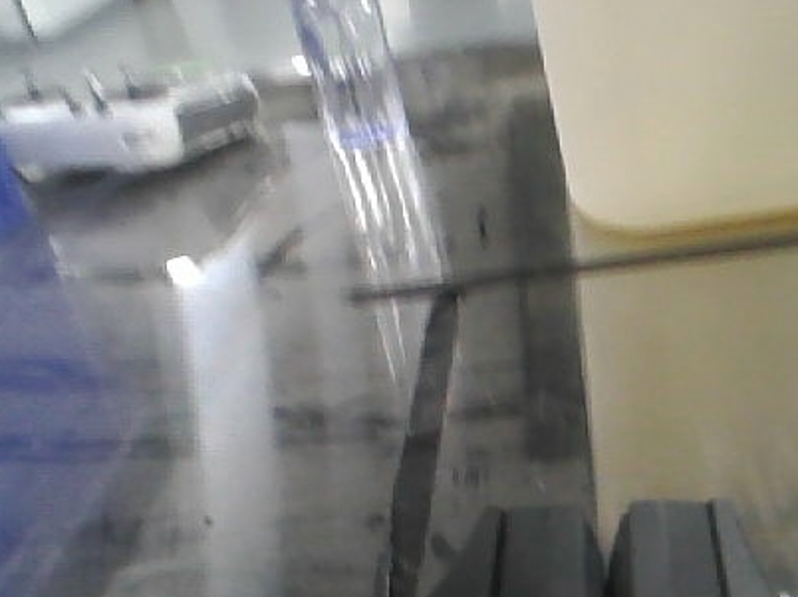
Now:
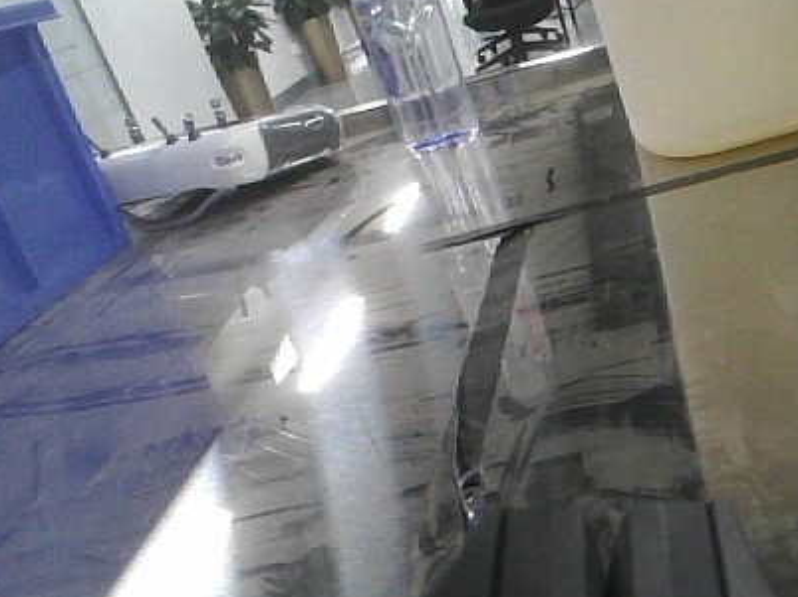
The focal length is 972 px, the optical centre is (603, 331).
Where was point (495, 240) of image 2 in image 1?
[426, 305]
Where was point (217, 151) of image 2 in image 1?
[125, 127]
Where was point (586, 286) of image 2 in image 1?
[519, 394]
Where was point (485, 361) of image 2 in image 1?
[418, 481]
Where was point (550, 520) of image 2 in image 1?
on the gripper
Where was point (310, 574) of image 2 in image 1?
out of view
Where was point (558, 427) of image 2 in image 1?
hidden
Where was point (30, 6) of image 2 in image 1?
out of view
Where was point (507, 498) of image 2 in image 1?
out of view
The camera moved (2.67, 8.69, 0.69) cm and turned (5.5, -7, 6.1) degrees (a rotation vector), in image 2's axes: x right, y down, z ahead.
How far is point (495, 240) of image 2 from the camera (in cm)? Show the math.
Match in image 1: (426, 305)
Lens distortion: small
With the camera's turn undone = (426, 305) rotated by (-5.5, 7, -6.1) degrees = (549, 411)
Parallax in y = 411 - 240 = 171 px
Pixels from centre = 411 - 331 = 80 px
Depth = (focal length * move down - pixels from centre * move ahead) / parallax = (972 * 8.69 - 80 * 0.69) / 171 = (8446.68 - 55.2) / 171 = 8391.48 / 171 = 49.1 cm
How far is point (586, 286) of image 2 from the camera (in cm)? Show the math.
Match in image 1: (519, 394)
Lens distortion: small
With the camera's turn undone = (519, 394) rotated by (-5.5, 7, -6.1) degrees = (650, 491)
Parallax in y = 491 - 286 = 205 px
Pixels from centre = 491 - 331 = 160 px
Depth = (focal length * move down - pixels from centre * move ahead) / parallax = (972 * 8.69 - 160 * 0.69) / 205 = (8446.68 - 110.4) / 205 = 8336.28 / 205 = 40.7 cm
